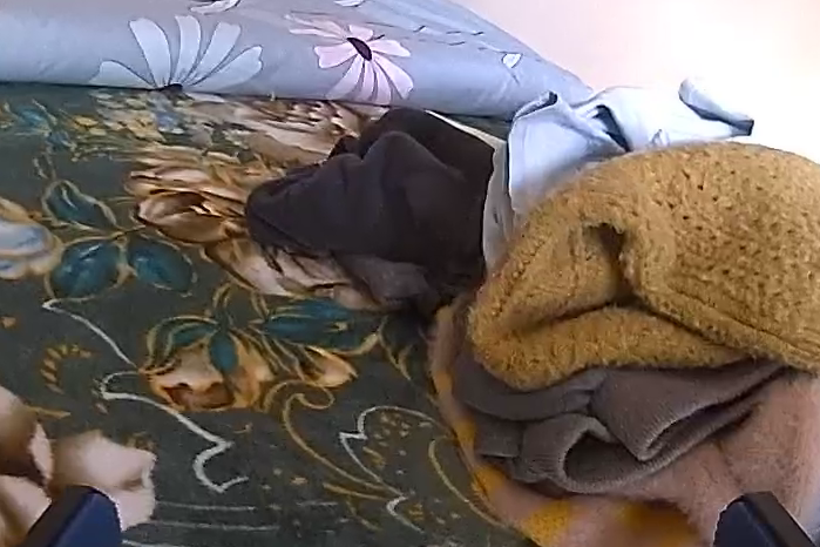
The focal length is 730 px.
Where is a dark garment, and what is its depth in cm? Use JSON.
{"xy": [395, 197], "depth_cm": 36.4}
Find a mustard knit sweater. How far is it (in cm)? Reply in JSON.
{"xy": [695, 255], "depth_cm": 24.4}
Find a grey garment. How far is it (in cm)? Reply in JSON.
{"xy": [597, 430], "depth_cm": 24.6}
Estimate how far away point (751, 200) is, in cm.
25.3
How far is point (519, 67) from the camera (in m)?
0.77
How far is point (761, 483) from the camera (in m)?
0.21
